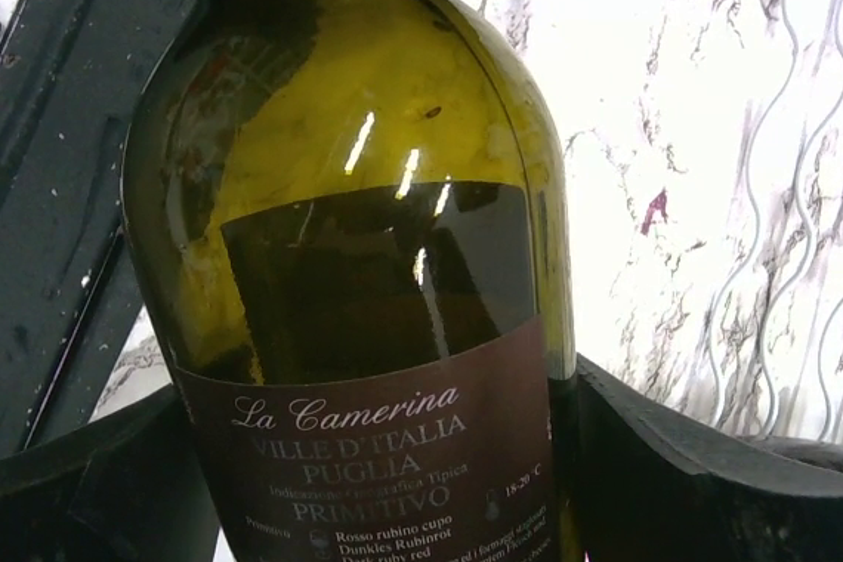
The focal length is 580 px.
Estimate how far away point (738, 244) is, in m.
0.33
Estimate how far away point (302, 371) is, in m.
0.08
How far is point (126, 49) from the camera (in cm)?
23.1
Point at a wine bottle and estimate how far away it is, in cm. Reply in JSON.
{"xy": [345, 215], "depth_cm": 8.0}
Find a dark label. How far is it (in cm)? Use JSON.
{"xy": [385, 503], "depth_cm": 8.5}
